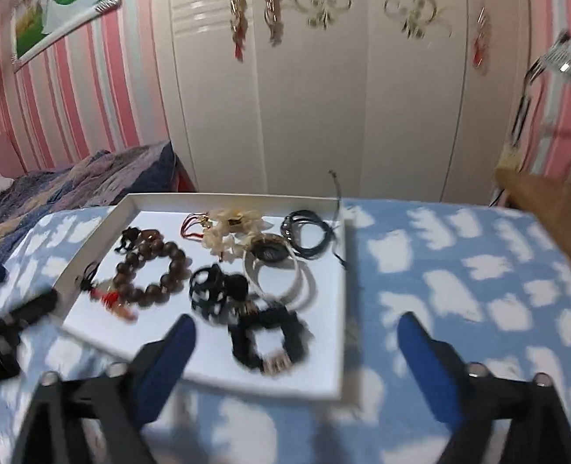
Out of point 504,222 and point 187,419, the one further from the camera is point 504,222.
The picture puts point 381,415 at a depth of 17.3 cm.
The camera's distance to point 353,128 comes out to 116.6 cm.
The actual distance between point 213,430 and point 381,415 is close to 13.8 cm.
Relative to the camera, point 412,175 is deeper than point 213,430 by 108.5 cm.
